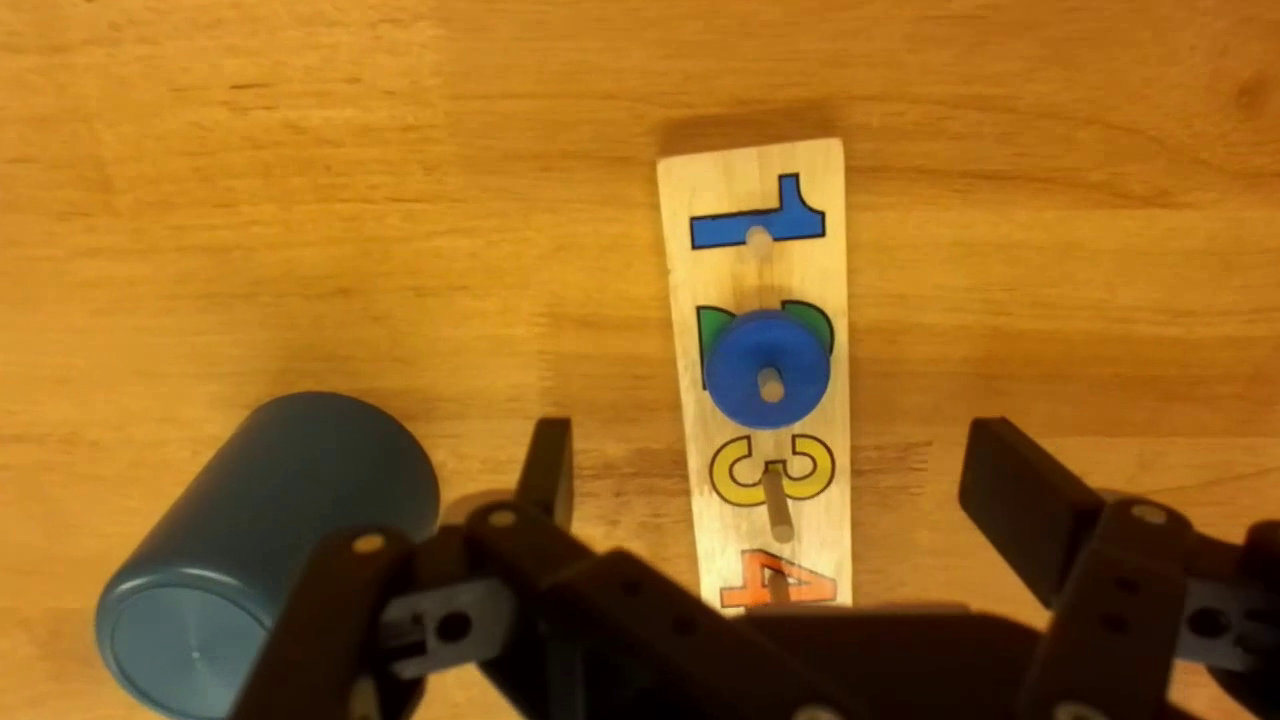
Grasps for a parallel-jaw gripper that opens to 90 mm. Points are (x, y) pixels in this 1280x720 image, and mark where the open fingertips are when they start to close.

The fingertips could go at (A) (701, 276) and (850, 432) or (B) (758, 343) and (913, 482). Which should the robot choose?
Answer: A

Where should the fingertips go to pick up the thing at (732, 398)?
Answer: [[683, 284], [844, 444]]

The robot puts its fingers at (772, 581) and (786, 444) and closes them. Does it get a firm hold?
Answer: No

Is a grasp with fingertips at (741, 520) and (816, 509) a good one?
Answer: Yes

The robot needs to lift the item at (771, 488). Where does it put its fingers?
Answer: [[735, 516], [821, 504]]

